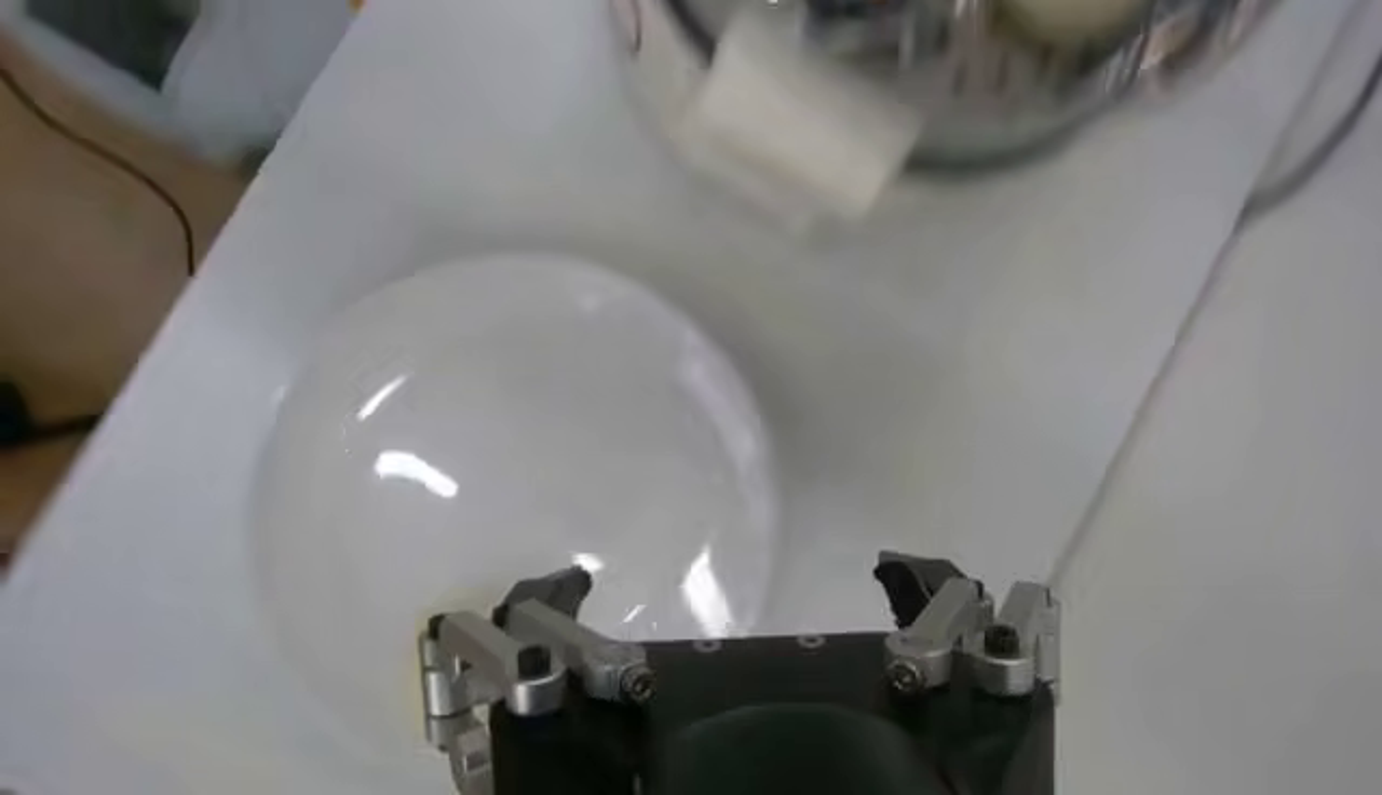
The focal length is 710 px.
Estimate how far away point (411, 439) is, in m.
0.431
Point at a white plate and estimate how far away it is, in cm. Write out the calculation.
Position in the image: (521, 426)
Opposite edges: (258, 566), (747, 395)
Span in the image = sqrt((747 - 258)^2 + (566 - 395)^2) = 518 px
True span ≈ 31.1 cm
Depth = focal length * true span / span in the image = 710 * 31.1 / 518 = 42.6 cm
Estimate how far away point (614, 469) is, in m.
0.456
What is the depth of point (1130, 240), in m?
0.532
